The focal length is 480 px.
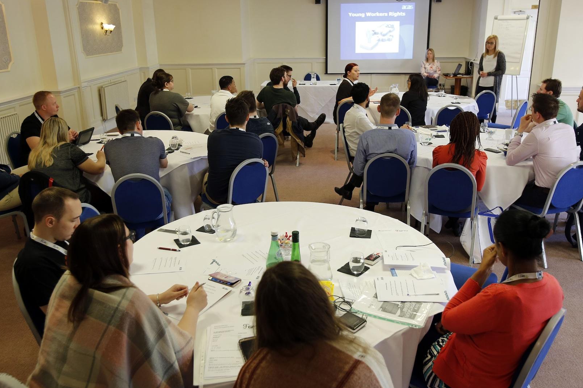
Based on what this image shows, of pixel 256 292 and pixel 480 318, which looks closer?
pixel 256 292

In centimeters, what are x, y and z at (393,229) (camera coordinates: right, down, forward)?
(60, 21, 282)

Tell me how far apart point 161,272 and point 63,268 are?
45 cm

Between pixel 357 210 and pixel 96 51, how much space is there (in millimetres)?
7416

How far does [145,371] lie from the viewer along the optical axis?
5.51 ft

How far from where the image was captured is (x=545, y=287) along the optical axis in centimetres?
175

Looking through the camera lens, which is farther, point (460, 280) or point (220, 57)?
point (220, 57)

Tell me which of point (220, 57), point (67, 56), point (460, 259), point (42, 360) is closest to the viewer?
point (42, 360)

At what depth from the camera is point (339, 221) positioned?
2.96 metres

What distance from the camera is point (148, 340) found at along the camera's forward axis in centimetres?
168

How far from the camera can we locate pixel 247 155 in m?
3.95

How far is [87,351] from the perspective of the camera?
1624 millimetres

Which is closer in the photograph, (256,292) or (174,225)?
(256,292)

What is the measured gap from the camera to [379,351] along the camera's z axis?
1861 mm

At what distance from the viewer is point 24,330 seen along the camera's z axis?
3322 mm

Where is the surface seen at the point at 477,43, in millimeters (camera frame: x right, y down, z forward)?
(4225, -3415, 10745)

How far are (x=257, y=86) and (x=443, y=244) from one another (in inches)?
350

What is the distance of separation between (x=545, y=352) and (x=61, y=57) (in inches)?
311

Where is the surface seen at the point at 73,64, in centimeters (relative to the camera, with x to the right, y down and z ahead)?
(-363, -217, 794)

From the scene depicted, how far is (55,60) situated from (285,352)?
7.54 m

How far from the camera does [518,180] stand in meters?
4.12

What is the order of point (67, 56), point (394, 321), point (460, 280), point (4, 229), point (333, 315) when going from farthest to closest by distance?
point (67, 56) → point (4, 229) → point (460, 280) → point (394, 321) → point (333, 315)

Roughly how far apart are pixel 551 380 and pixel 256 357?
222cm
